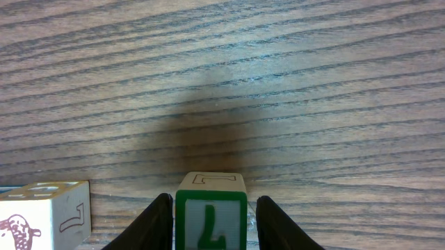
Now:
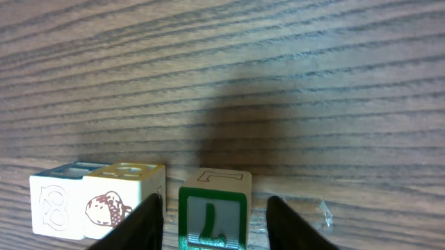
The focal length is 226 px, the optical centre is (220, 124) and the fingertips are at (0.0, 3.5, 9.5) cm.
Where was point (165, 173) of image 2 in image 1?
[89, 189]
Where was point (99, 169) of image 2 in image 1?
[7, 191]
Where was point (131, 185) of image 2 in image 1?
[41, 205]
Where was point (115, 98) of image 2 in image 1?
[28, 114]
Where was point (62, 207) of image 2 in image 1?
out of view
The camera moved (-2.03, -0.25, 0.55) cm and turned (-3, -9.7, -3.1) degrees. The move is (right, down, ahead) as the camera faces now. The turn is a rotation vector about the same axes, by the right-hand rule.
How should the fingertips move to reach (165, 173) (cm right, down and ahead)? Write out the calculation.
Match in image 1: (89, 189)
Lens distortion: small
Corrected for the turn = (89, 189) rotated by (3, 9.7, 3.1) degrees = (135, 166)
Disparity in x = 135 − 165 = -30 px
Pixels from centre = 135 − 220 = -85 px
Depth = (focal length × move right − pixels from centre × move ahead) / disparity = (226 × (-2.03) − (-85) × 0.55) / (-30) = (-458.78 − (-46.75)) / (-30) = -412.03 / (-30) = 13.7 cm
Right of the camera = (x − centre x) × depth / focal length = (165 − 220) × 13.7 / 226 = -3.3 cm
Down from the camera = (y − centre y) × depth / focal length = (173 − 124) × 13.7 / 226 = 3.0 cm
From the fingertips = (right, down, depth) − fingertips = (-3.3, 3.0, 13.7) − (0.0, 3.5, 9.5) = (-3.3, -0.5, 4.2) cm
Between the fingers? no
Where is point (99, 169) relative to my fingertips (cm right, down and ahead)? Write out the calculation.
Match in image 1: (7, 191)
Lens distortion: small
Corrected for the turn = (7, 191) rotated by (3, 9.7, 3.1) degrees = (69, 162)
Disparity in x = 69 − 99 = -30 px
Pixels from centre = 69 − 220 = -151 px
Depth = (focal length × move right − pixels from centre × move ahead) / disparity = (226 × (-2.03) − (-151) × 0.55) / (-30) = (-458.78 − (-83.05)) / (-30) = -375.73 / (-30) = 12.5 cm
Right of the camera = (x − centre x) × depth / focal length = (99 − 220) × 12.5 / 226 = -6.7 cm
Down from the camera = (y − centre y) × depth / focal length = (169 − 124) × 12.5 / 226 = 2.5 cm
From the fingertips = (right, down, depth) − fingertips = (-6.7, 2.5, 12.5) − (0.0, 3.5, 9.5) = (-6.7, -1.0, 3.0) cm
Between the fingers? no
